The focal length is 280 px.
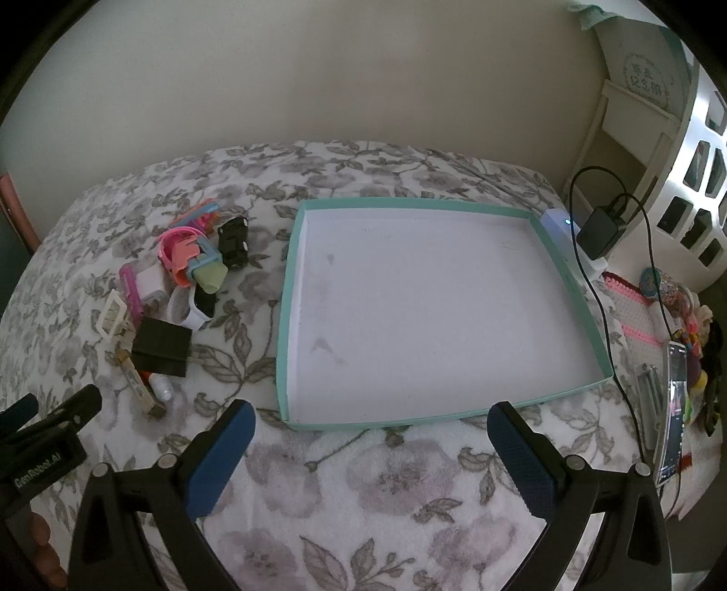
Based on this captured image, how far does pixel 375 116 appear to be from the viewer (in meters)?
0.435

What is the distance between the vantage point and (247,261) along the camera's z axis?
0.267m

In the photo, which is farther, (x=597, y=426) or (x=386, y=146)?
(x=386, y=146)

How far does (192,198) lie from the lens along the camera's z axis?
35.0cm

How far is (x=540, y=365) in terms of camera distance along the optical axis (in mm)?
226

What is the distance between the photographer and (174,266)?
209 mm

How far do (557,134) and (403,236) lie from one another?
0.480m

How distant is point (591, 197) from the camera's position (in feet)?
1.296

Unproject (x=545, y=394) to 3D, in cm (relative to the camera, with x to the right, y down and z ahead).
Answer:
(16.1, 6.7, 21.1)

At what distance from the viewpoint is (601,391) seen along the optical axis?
0.213 meters

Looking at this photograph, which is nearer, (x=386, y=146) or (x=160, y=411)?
(x=160, y=411)

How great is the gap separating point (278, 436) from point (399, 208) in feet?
0.876

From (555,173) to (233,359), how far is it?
705mm

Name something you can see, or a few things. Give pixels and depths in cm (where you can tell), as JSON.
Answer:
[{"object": "phone", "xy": [673, 409]}, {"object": "white lattice basket", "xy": [695, 182]}, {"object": "empty teal tray", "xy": [291, 318], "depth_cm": 23.4}]

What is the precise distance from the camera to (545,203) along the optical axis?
0.382 metres

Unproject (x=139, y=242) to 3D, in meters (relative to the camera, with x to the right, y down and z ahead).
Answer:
(-0.341, -0.116, 0.300)

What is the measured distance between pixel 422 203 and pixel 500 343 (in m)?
0.179

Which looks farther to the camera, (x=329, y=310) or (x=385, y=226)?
(x=385, y=226)
